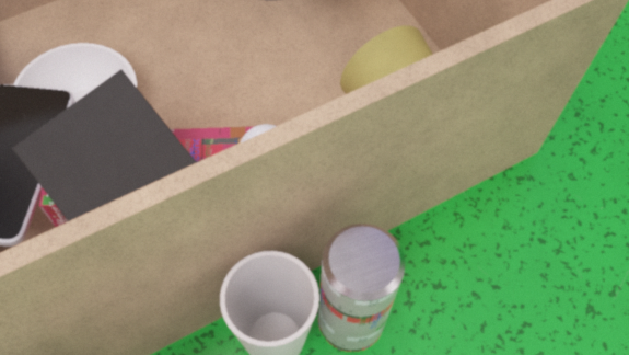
(1) what's the real distance the surface at (152, 353) to the box near (102, 148)
Give it in mm. Roughly is fine. Return JSON.
Solution: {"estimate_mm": 180}
(2) Is the surface at (7, 58) nearer to the camera than the box near (102, 148), or the other way round? Return JSON.
Solution: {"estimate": "box near (102, 148)"}
(3) Please determine whether the surface at (511, 38) is closer to the camera than the surface at (515, 128). Return JSON.
Solution: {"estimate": true}
(4) I need to know which is nearer the camera, the surface at (351, 54) or the surface at (152, 353). Return JSON.
Solution: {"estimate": "surface at (152, 353)"}
(5) Determine the distance from the surface at (7, 58) to the surface at (515, 128). Give it in mm. Roughly is fine. Return JSON.
Solution: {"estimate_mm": 487}
(6) Tell me how far into the scene the surface at (394, 50) sits, measured from the camera. Give it in mm. Roughly is fine. Return JSON.
Solution: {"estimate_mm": 572}
(7) what depth is the surface at (22, 187) at
Give it in mm. Roughly is fine. Return JSON.
Solution: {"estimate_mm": 526}
